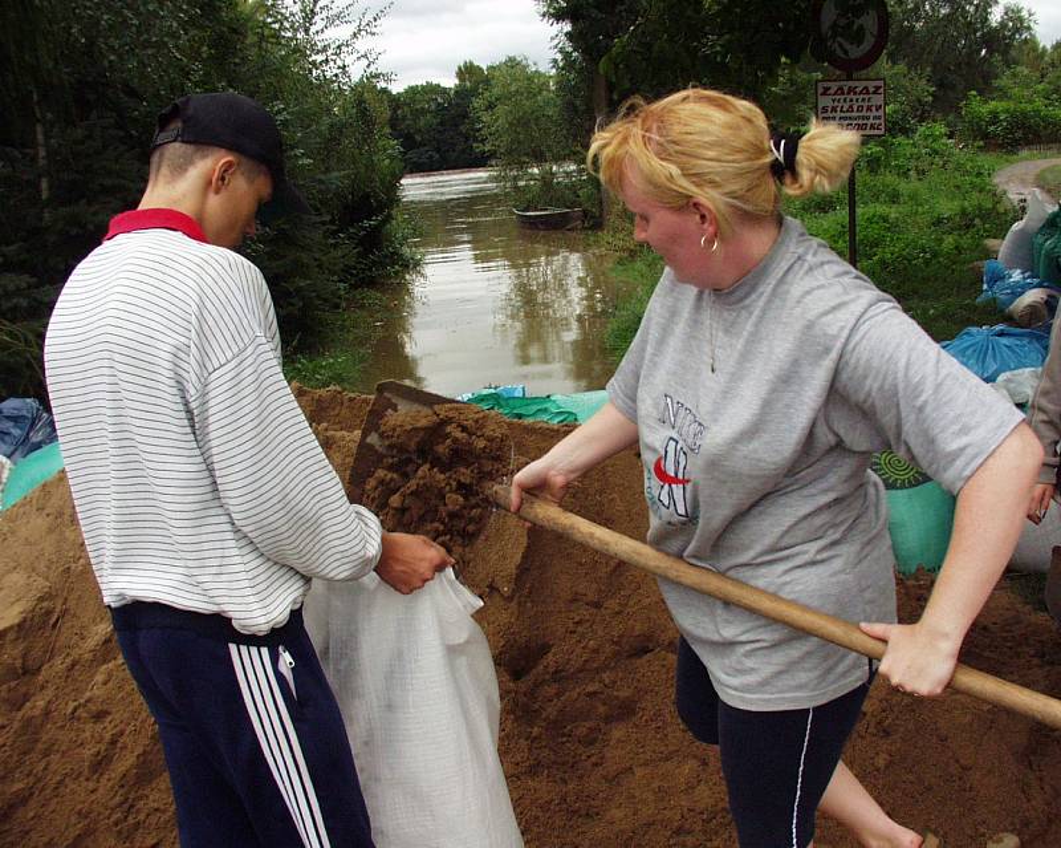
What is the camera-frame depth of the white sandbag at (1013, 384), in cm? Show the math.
Edges: (991, 384), (1038, 384)
Physical size parallel to the image plane ≈ 17.9 cm
Size in pixels = 1038 − 991 = 47 px
Focal length ≈ 900 px
Depth = focal length × physical size ÷ size in pixels = 900 × 17.9 ÷ 47 = 342.8 cm
